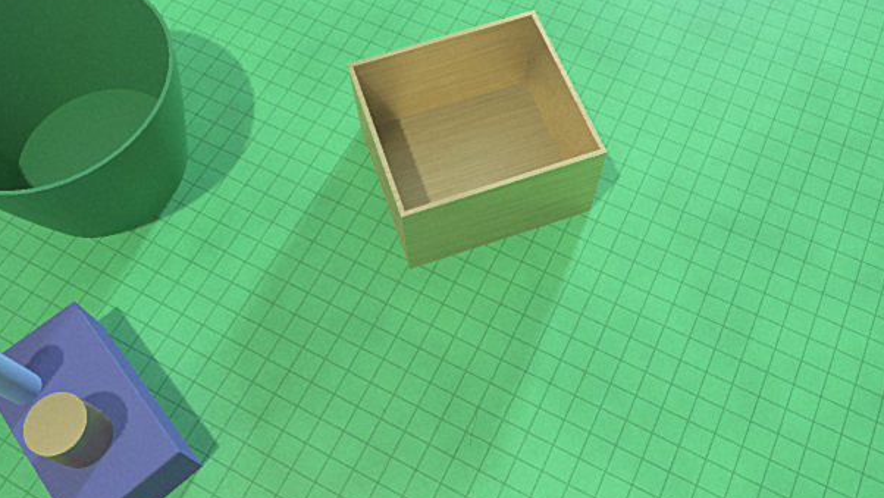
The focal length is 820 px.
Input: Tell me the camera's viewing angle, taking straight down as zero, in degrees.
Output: 24°.
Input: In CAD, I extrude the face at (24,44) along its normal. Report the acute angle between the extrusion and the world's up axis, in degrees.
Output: 78°.
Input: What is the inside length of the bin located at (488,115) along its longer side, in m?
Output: 0.078 m.
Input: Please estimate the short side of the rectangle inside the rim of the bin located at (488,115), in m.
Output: 0.070 m.
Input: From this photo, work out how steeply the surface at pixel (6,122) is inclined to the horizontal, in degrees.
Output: 76°.
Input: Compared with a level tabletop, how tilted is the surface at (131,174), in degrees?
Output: 79°.
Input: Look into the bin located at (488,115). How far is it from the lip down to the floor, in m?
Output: 0.047 m.
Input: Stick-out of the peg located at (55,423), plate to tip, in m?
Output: 0.022 m.
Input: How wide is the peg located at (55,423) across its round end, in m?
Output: 0.020 m.
